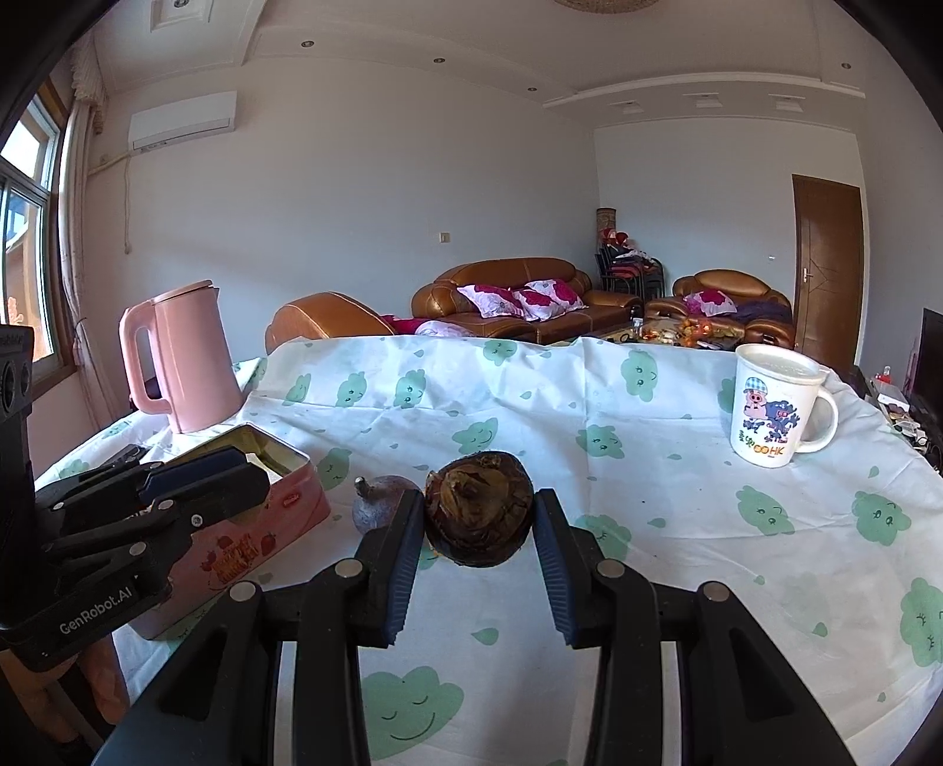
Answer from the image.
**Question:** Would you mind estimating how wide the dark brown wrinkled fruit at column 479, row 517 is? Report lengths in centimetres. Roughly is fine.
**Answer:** Something like 3 centimetres.

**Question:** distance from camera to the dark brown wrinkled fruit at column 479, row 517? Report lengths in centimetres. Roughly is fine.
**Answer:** Approximately 11 centimetres.

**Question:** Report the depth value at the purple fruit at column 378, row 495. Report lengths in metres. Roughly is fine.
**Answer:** 0.21 metres or so.

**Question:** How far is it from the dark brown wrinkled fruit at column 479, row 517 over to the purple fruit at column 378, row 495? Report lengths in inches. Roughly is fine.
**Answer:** approx 5 inches

